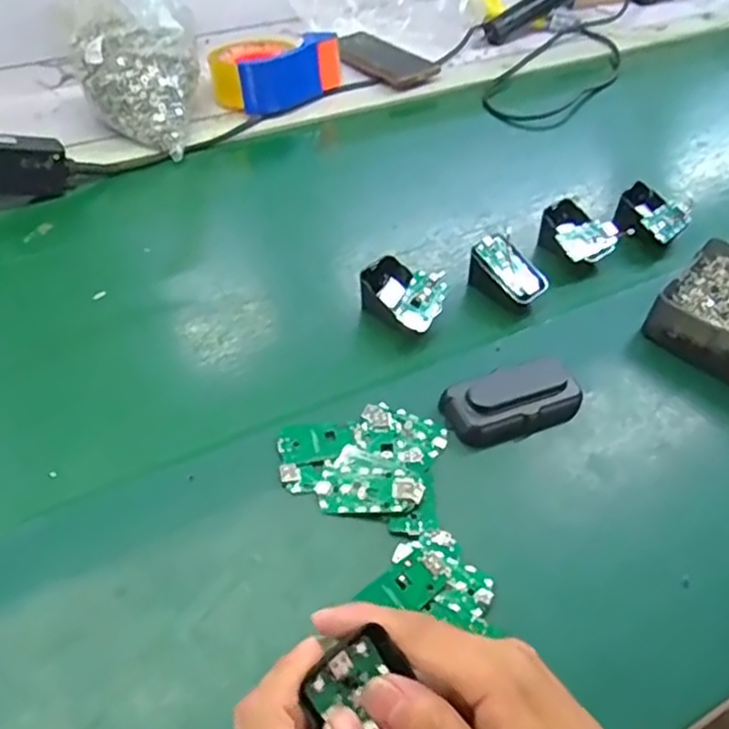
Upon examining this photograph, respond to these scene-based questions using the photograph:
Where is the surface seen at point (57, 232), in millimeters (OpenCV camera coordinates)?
(-298, -128, 676)

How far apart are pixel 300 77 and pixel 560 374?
52.0cm

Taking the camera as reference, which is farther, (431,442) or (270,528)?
(431,442)

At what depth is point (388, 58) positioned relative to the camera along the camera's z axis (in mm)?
1011

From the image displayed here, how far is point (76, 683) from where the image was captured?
0.393 meters

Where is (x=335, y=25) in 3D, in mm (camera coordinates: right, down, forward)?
(-42, -495, 1019)

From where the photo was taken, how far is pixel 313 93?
859mm

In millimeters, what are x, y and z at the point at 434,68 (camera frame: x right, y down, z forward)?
(91, -388, 914)

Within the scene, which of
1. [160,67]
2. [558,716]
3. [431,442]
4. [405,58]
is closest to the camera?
[558,716]

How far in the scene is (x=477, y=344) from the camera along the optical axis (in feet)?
1.964

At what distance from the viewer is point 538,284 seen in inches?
24.25

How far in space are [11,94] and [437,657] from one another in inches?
34.96

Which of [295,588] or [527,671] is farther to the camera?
[295,588]

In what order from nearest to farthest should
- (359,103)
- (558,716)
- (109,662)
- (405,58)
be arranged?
(558,716), (109,662), (359,103), (405,58)

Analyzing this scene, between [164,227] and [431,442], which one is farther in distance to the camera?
[164,227]

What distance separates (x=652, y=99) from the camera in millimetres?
1203

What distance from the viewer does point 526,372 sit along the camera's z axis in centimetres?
54.4

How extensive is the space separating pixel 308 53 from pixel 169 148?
21.3 cm

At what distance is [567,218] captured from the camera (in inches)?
27.23

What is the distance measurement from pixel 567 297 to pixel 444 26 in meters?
0.603

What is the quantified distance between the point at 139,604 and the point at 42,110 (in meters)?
0.662

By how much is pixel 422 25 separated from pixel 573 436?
0.788 metres

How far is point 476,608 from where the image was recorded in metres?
0.433
